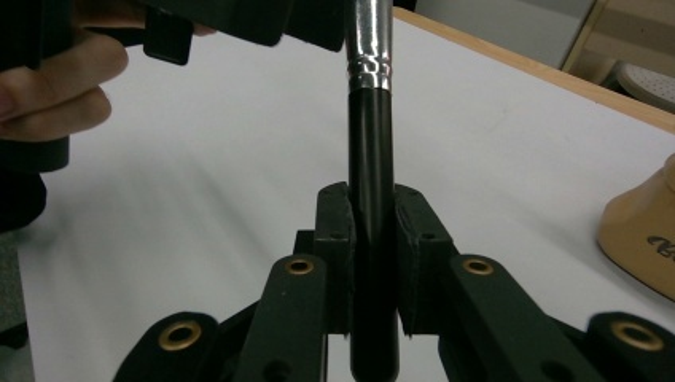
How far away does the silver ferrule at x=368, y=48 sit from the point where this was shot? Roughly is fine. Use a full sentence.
The distance between the lens and the silver ferrule at x=368, y=48 is 8cm.
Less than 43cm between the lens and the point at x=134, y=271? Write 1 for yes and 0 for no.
1
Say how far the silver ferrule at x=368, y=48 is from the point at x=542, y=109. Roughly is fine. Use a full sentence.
Between the silver ferrule at x=368, y=48 and the point at x=542, y=109, the distance is 35cm.
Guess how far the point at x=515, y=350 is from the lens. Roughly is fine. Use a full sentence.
The camera's distance to the point at x=515, y=350 comes out to 5cm.
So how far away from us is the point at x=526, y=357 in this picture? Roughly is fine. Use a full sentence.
The photo places the point at x=526, y=357 at a depth of 5cm.
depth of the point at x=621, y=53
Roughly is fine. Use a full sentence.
The camera depth at the point at x=621, y=53 is 117cm.
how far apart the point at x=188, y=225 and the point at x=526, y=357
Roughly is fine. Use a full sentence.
The distance separating the point at x=188, y=225 and the point at x=526, y=357 is roughly 22cm.
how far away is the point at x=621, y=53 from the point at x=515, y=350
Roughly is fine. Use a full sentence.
Going straight from the point at x=515, y=350 to the point at x=621, y=53 covers 154cm.
